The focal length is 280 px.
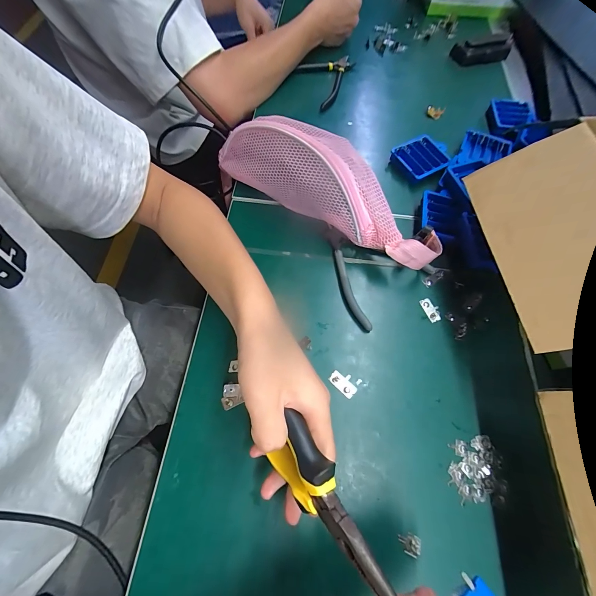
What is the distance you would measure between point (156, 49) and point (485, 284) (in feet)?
1.693

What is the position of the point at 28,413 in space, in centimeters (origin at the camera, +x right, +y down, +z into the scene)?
(-26.5, 11.3, 27.4)

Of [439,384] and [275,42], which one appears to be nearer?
[439,384]

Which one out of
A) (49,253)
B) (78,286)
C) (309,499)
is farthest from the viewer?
(78,286)

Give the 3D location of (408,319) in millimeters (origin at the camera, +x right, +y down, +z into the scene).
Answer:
(129, 25, 326)

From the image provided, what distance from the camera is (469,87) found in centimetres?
51.1

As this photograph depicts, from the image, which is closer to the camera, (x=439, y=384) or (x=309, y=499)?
(x=309, y=499)

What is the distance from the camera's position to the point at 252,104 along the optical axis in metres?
0.435

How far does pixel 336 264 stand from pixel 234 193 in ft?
0.583

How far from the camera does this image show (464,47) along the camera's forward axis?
520 mm

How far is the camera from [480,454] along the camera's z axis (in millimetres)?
269

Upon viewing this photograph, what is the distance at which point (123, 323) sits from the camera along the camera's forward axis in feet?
1.262

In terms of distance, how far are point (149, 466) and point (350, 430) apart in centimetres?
31.1

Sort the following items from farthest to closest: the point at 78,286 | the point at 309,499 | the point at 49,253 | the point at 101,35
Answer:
the point at 101,35
the point at 78,286
the point at 49,253
the point at 309,499

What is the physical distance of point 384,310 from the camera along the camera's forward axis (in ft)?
1.083

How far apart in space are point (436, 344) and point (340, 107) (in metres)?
0.425

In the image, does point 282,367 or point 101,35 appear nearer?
point 282,367

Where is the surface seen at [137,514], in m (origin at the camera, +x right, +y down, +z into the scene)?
(-0.191, 0.257, 0.330)

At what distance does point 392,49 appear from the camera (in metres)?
0.547

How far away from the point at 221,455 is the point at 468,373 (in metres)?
0.270

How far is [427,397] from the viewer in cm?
29.1

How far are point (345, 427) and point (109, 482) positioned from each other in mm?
322

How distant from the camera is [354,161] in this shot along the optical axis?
1.036 ft
